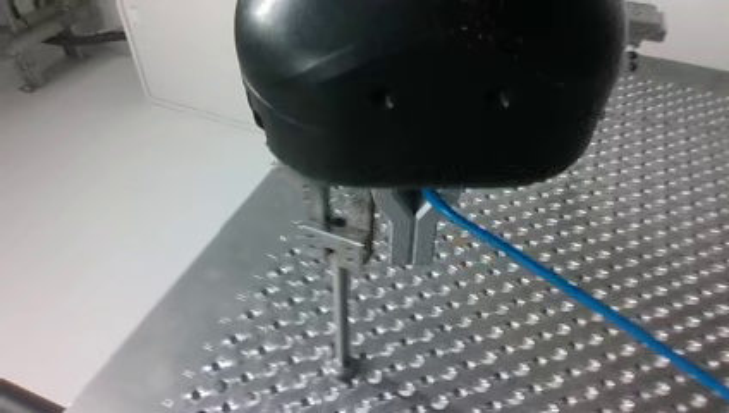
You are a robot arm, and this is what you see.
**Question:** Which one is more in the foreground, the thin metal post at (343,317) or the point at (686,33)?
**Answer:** The thin metal post at (343,317).

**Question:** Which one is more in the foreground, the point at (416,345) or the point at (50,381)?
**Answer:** The point at (416,345).

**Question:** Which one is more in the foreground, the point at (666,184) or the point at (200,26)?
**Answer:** The point at (666,184).

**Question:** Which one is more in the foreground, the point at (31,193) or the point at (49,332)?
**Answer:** The point at (49,332).

